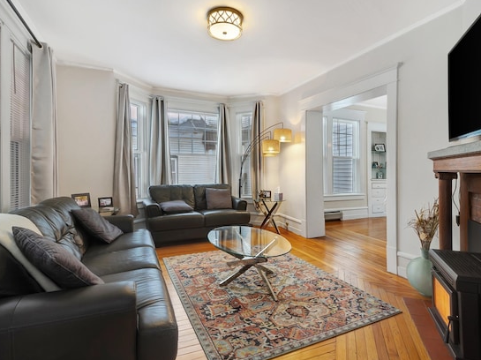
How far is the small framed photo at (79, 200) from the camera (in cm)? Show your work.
Edges: (71, 197), (90, 197)
Physical size ≈ 27.3 cm
Size in the image = 90 − 71 = 19 px
Focal length ≈ 250 px
Depth = focal length × physical size ÷ size in the image = 250 × 27.3 ÷ 19 = 359.2 cm
